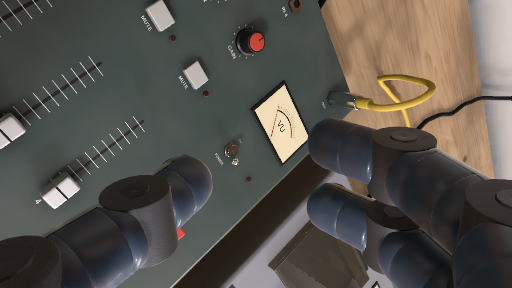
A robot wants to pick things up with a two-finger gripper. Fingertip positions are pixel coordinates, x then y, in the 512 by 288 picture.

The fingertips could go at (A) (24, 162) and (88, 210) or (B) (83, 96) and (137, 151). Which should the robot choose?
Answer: A

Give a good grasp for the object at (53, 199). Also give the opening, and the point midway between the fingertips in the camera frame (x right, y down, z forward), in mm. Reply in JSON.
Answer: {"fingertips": [[38, 166], [77, 207]], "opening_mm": 34, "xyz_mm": [-115, 26, 232]}

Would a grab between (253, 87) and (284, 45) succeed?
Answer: No

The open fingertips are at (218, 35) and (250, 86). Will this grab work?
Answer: No

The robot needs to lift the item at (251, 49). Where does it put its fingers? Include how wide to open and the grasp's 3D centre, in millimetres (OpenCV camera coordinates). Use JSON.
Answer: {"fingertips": [[246, 69], [247, 11]], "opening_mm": 41, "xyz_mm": [-7, -74, 285]}

